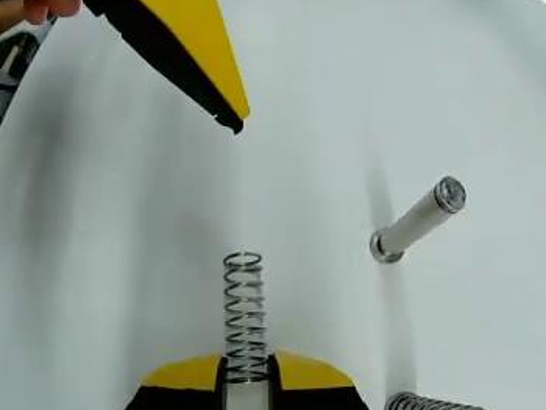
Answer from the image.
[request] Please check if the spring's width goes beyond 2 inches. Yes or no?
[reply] No.
